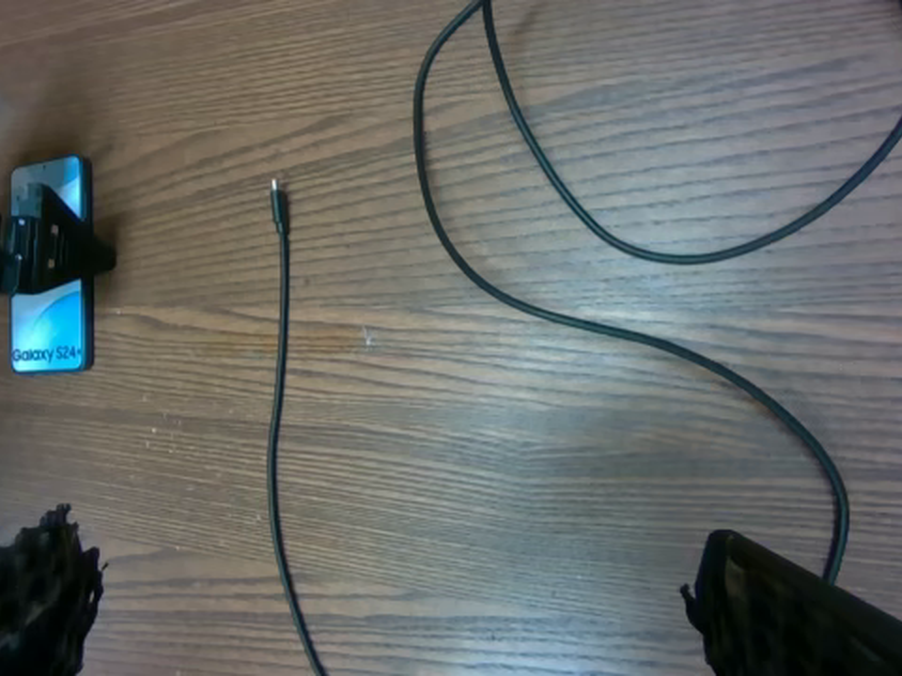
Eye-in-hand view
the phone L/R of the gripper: left
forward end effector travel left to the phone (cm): 33.2
